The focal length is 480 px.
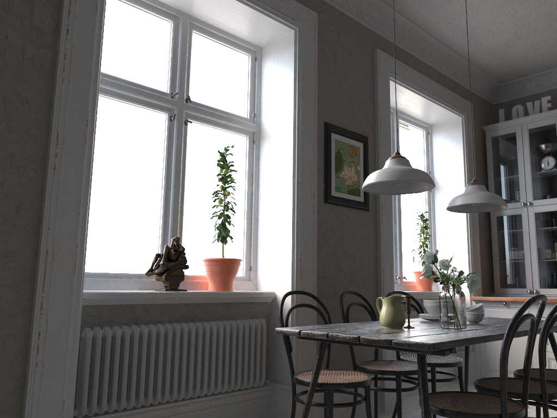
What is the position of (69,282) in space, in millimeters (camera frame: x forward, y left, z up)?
(2191, 1046, -333)

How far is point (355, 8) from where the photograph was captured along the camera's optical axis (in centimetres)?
401

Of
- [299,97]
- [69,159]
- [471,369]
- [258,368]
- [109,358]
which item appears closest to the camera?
[69,159]

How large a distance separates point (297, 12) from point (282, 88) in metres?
0.55

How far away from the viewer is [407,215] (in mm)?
11470

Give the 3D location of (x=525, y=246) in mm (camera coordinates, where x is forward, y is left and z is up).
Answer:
(5001, -2350, -387)

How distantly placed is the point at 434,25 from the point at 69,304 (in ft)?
12.5

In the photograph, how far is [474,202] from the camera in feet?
9.79

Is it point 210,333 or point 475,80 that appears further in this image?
point 475,80

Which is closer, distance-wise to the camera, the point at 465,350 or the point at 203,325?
the point at 203,325

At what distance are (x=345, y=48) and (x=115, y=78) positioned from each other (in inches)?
72.8

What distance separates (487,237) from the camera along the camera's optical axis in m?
5.35

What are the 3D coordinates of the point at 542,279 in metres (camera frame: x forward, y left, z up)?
(4.86, -2.45, -0.71)

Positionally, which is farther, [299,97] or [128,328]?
[299,97]

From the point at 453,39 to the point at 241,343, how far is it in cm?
350

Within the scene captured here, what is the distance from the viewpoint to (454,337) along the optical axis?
2091 mm

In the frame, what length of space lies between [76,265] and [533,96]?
17.1 feet

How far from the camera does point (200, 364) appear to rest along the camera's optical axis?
2780 millimetres

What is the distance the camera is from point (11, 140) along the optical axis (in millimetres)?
2113

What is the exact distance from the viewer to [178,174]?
3105mm

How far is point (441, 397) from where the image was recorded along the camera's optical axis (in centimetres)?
223

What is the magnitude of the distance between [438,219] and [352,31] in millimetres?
2307

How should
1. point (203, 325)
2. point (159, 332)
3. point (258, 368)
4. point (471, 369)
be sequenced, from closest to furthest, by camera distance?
point (159, 332) < point (203, 325) < point (258, 368) < point (471, 369)
